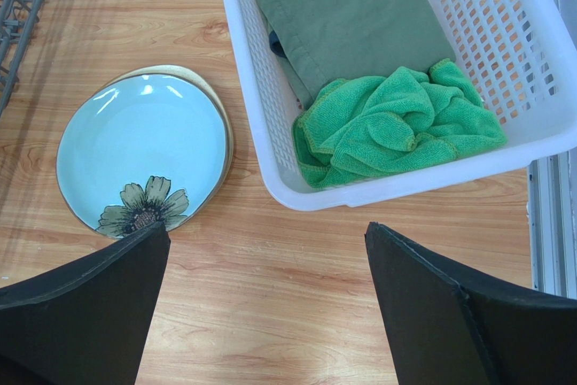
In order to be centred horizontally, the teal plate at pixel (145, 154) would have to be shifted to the right.
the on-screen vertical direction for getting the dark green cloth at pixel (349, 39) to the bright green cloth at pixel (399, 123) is down
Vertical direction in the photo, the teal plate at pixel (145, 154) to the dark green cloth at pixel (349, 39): up.
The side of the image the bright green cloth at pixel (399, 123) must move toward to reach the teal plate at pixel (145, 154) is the left.
